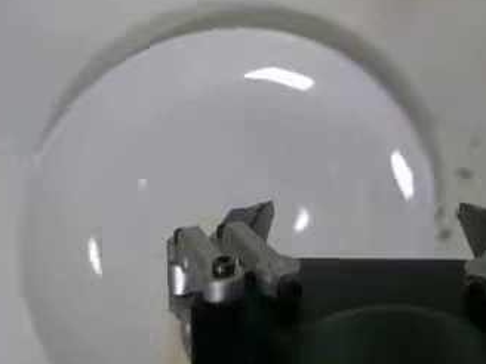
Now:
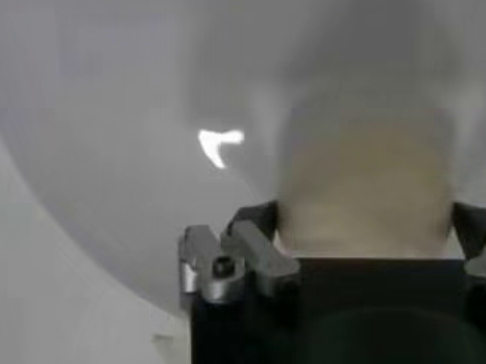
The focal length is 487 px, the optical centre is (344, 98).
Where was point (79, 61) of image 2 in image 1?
[75, 228]
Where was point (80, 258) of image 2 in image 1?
[29, 347]
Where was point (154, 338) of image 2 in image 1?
out of view
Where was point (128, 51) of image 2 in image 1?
[107, 226]
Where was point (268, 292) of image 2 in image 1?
on the gripper
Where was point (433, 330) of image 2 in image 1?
on the gripper
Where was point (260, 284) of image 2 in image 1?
on the gripper
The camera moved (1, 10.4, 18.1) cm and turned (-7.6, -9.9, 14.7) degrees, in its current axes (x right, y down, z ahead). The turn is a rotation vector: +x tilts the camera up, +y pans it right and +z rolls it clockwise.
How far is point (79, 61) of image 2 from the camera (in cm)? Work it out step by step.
Same point in image 1: (75, 228)
Lens distortion: small
With the camera's turn undone = (75, 228) rotated by (7.6, 9.9, -14.7) degrees = (211, 202)
Disparity in y = 202 - 61 = 141 px
Pixels from centre = 202 - 98 = 104 px
Depth = (focal length · move down - pixels from centre · move ahead) / disparity = (487 · 10.4 - 104 · 18.1) / 141 = (5064.8 - 1882.4) / 141 = 3182.4 / 141 = 22.6 cm
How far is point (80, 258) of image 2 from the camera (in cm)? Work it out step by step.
Same point in image 1: (29, 347)
Lens distortion: small
With the camera's turn undone = (29, 347) rotated by (7.6, 9.9, -14.7) degrees = (205, 307)
Disparity in x = 205 - 80 = 125 px
Pixels from centre = 205 - 344 = -139 px
Depth = (focal length · move right - pixels from centre · move ahead) / disparity = (487 · 1 - (-139) · 18.1) / 125 = (487 - (-2515.9)) / 125 = 3002.9 / 125 = 24.0 cm
